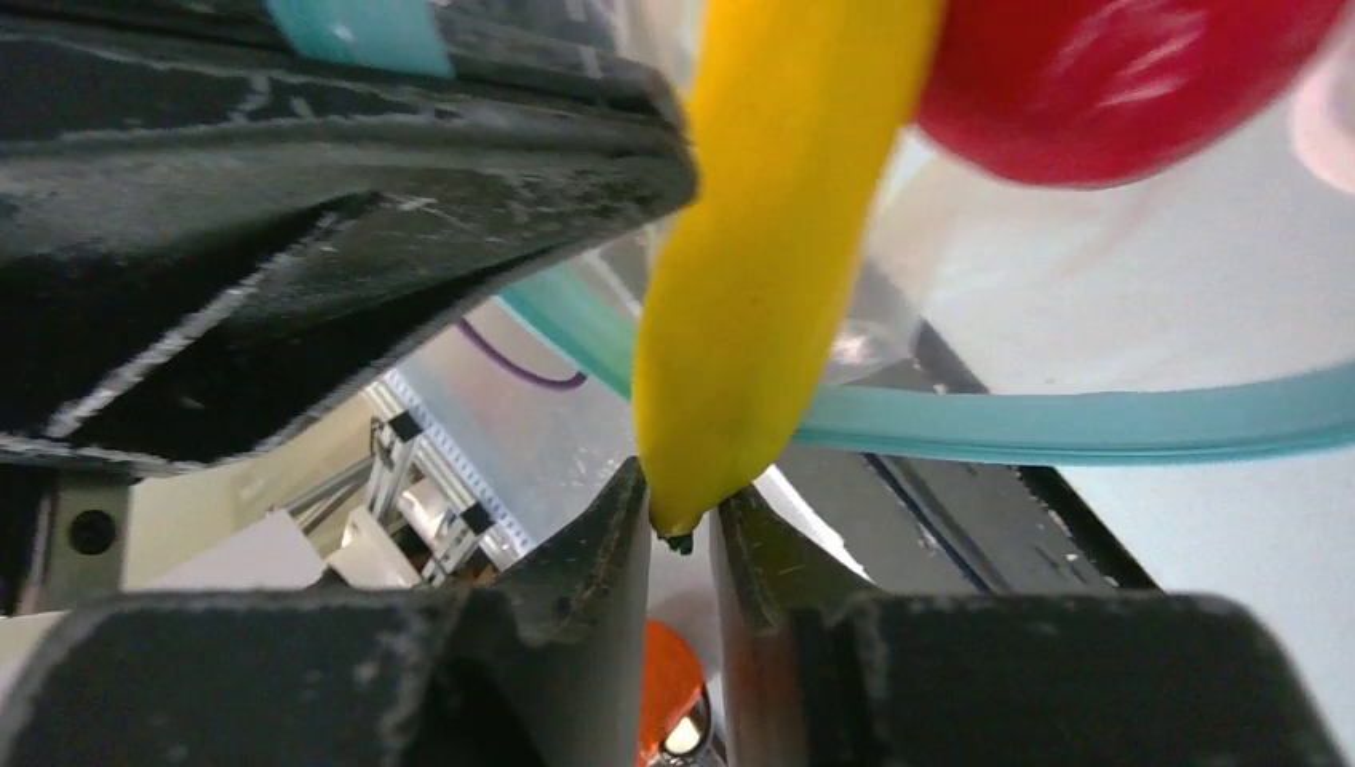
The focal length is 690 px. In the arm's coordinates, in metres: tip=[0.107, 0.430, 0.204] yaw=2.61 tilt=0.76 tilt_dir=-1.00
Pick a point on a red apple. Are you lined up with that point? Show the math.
Red apple: at (1084, 88)
Going straight down, the gripper lands at: (988, 234)
Gap right in the picture ≈ 0.052 m
Gap up in the picture ≈ 0.078 m
Picture right, in the arm's axes = (cos(yaw), sin(yaw)) = (cos(2.61), sin(2.61)) = (-0.862, 0.507)
Picture up, in the arm's axes = (-sin(yaw), cos(yaw)) = (-0.507, -0.862)
Move = gap right × picture right + gap up × picture up = 0.052 × (-0.862, 0.507) + 0.078 × (-0.507, -0.862) = (-0.084, -0.041) m
Goal = tip + move = (0.107, 0.430) + (-0.084, -0.041) = (0.023, 0.389) m
Length of the move = √((-0.084)² + (-0.041)²) = 0.093 m
Lined up (within 0.02 m)? 0.093 ≥ 0.02, so no
